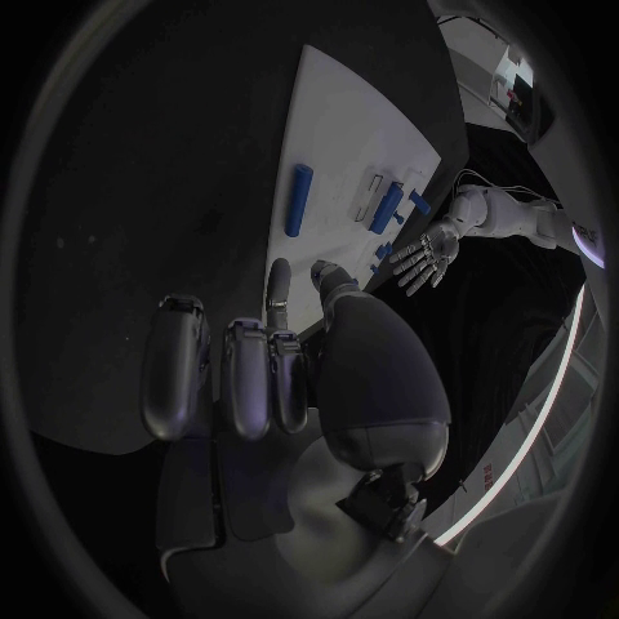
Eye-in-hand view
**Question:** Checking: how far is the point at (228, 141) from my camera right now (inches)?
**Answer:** Somewhere near 3.1 in.

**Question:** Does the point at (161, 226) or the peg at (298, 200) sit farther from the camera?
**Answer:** The farther one is the peg at (298, 200).

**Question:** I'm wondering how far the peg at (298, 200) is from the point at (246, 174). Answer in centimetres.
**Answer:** Estimated: 4.3 cm.

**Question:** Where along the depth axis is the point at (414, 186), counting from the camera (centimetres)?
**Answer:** Its depth is about 26.5 cm.

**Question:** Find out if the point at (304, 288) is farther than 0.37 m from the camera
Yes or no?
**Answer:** No

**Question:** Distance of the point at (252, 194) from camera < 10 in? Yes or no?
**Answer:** Yes

